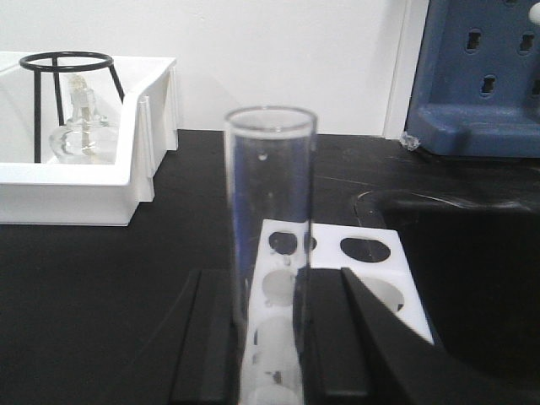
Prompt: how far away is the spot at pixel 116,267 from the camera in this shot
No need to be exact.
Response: Roughly 331 millimetres

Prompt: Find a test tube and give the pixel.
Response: 270,186

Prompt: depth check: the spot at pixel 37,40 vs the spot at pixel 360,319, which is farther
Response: The spot at pixel 37,40

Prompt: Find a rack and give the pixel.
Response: 325,232

